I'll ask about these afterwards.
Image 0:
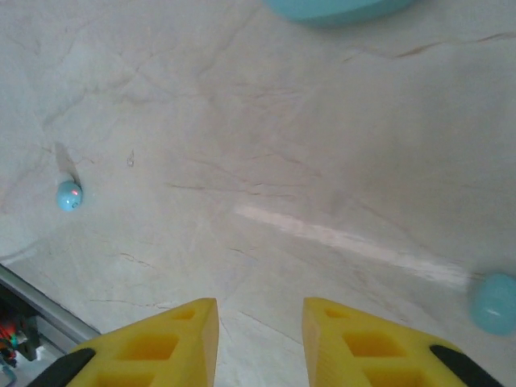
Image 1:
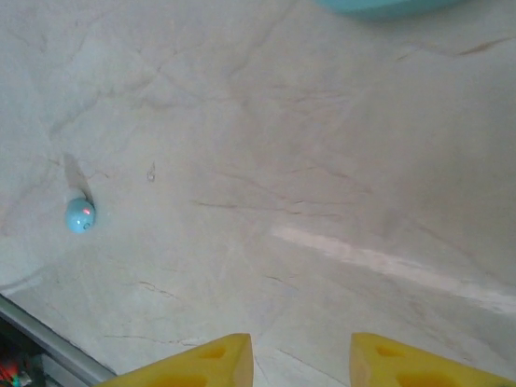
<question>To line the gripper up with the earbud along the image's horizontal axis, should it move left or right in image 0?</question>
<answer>left</answer>
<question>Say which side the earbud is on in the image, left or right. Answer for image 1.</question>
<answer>left</answer>
